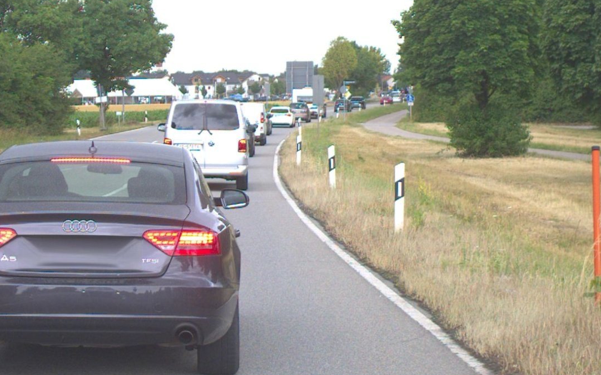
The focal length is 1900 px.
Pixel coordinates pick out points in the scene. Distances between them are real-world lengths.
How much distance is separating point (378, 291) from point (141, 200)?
283 inches

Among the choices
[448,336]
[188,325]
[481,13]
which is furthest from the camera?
[481,13]

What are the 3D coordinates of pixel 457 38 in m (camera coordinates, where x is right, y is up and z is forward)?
(5.95, 5.64, 72.52)

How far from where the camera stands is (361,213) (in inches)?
1169

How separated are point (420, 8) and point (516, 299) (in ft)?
200

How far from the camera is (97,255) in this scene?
1023 cm

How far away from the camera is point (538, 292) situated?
1531 centimetres

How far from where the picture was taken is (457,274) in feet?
58.9

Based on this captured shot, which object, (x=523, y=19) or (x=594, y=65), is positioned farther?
(x=523, y=19)

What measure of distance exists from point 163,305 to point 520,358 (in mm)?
2924

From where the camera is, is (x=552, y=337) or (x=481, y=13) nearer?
(x=552, y=337)

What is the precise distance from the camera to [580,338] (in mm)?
12016

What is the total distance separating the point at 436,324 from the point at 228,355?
437 cm

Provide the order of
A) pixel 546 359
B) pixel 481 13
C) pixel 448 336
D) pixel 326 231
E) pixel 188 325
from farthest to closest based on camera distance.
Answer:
pixel 481 13 > pixel 326 231 > pixel 448 336 > pixel 546 359 > pixel 188 325

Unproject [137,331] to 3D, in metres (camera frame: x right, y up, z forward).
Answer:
(-0.87, -0.77, 10.17)

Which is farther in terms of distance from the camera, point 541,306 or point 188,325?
point 541,306

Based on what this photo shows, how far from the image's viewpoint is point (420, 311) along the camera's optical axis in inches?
624

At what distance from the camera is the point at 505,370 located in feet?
39.3

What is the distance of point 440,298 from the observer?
16370 millimetres

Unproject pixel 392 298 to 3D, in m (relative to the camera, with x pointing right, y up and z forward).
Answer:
(0.81, -0.98, 16.96)

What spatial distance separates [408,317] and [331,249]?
8.05 m

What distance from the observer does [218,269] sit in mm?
10308

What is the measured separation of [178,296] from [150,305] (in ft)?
0.53
